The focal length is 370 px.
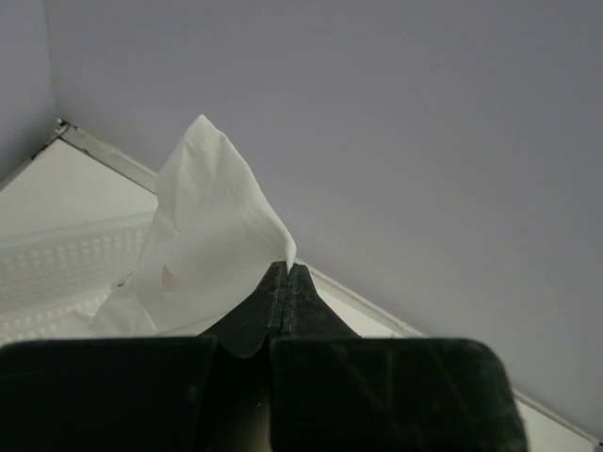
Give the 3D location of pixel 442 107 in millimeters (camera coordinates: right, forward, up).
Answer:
(118, 312, 105)

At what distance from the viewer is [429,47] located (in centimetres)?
27.8

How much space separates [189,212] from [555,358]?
622 millimetres

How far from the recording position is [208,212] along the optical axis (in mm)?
184

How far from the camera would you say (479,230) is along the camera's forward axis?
1.338 feet

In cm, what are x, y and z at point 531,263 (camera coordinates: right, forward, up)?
(26.2, 42.1, -3.7)

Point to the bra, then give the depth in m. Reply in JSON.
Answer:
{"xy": [207, 207], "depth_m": 0.184}

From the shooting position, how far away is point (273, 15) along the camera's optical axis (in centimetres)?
29.9

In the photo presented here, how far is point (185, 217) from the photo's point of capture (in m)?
0.19

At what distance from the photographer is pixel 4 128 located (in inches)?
16.61

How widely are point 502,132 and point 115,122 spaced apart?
0.45 metres

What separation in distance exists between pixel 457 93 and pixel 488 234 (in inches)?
7.09

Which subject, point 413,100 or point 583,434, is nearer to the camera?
point 413,100

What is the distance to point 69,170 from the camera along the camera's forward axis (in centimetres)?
47.3

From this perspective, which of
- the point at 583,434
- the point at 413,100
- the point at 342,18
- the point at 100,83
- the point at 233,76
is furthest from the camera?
the point at 583,434

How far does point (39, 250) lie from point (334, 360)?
1.314ft

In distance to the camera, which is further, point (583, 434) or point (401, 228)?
point (583, 434)

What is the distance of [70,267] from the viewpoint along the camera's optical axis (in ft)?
1.27
